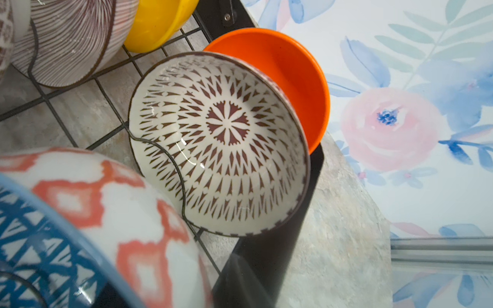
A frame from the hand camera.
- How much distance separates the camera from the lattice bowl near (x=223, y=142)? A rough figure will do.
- The camera sees the lattice bowl near (x=223, y=142) at a depth of 191 millimetres.
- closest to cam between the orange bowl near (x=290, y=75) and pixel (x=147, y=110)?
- Comparing the orange bowl near (x=290, y=75) with pixel (x=147, y=110), the nearer to the camera is pixel (x=147, y=110).
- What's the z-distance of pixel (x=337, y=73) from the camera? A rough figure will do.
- The image puts pixel (x=337, y=73) at a depth of 423 millimetres.
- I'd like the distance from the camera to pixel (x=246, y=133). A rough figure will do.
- Measured from the camera, pixel (x=246, y=133) is 181 millimetres away.
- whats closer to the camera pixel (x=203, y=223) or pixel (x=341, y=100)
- Looking at pixel (x=203, y=223) and pixel (x=341, y=100), what sits nearer the lens is pixel (x=203, y=223).
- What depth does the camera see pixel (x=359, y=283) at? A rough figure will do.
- Seen from the camera, pixel (x=359, y=283) lies at a depth of 417 millimetres.
